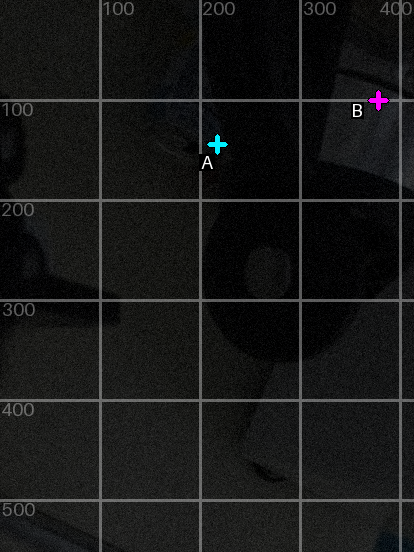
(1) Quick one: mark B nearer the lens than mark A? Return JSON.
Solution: {"estimate": true}
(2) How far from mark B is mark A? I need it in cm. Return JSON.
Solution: {"estimate_cm": 23.0}
